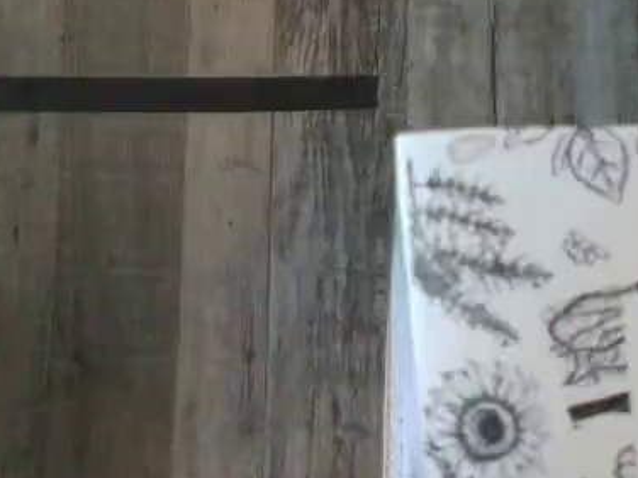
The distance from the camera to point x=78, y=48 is 55 cm.
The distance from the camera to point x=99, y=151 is 55 cm.
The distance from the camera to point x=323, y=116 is 55 cm.
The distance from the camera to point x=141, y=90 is 55 cm.
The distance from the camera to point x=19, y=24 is 55 cm.
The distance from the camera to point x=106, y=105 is 55 cm.
